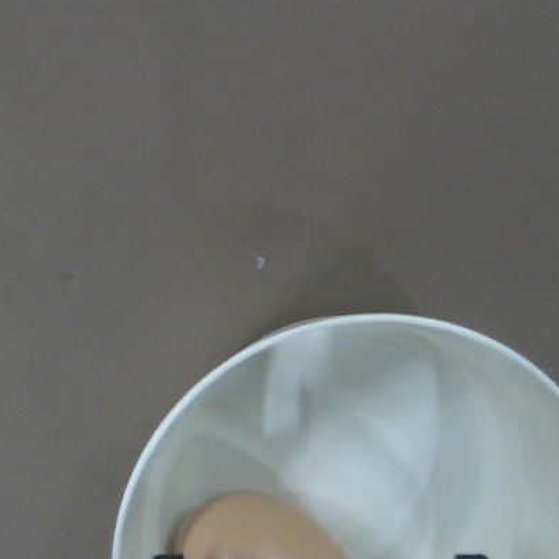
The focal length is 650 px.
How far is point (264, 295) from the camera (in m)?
0.19
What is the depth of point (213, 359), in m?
0.19
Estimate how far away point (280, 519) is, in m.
0.19
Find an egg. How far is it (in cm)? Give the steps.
Location: (260, 527)
Endpoints: (176, 526), (322, 526)
Size in the image = 322 - 176 = 146 px
Real size ≈ 4.4 cm
Depth = focal length · real size / size in the image = 650 · 4.4 / 146 = 19.6 cm
